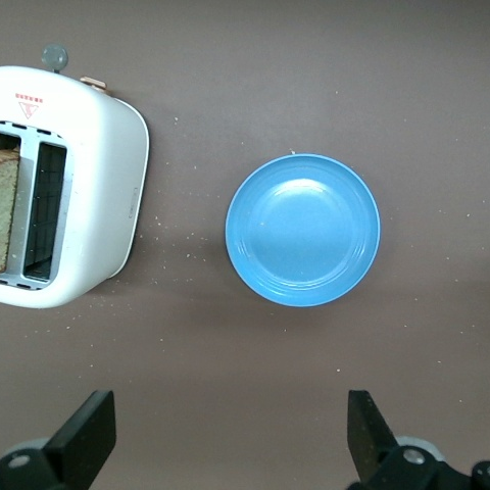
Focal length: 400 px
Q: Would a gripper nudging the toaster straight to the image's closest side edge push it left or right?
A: Left
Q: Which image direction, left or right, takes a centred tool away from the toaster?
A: Right
